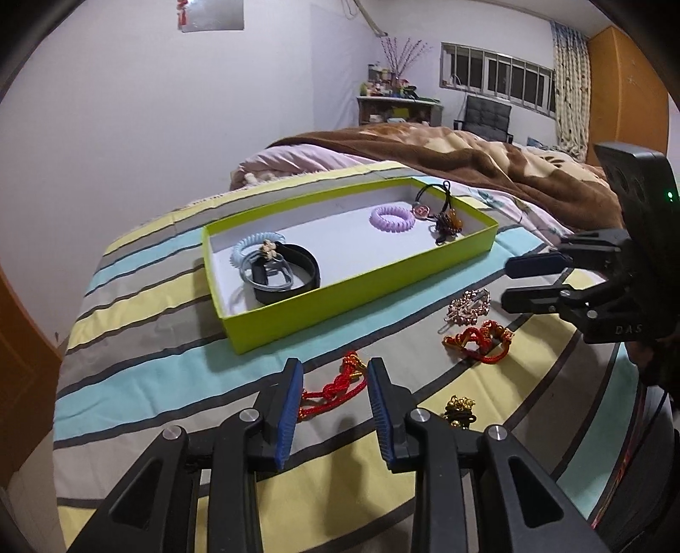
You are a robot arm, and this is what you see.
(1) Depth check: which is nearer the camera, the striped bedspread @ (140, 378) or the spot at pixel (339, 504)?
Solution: the spot at pixel (339, 504)
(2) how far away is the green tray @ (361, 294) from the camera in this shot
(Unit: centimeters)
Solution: about 18.7 cm
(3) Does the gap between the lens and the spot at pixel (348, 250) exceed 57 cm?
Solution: no
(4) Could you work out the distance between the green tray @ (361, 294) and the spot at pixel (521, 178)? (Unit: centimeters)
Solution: about 78.8 cm
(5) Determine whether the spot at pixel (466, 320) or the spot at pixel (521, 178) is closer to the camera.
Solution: the spot at pixel (466, 320)
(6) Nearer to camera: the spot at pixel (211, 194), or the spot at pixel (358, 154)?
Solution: the spot at pixel (358, 154)
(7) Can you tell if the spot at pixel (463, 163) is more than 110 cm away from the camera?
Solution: no
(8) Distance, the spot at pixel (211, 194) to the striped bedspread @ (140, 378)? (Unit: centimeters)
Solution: about 135.4 cm
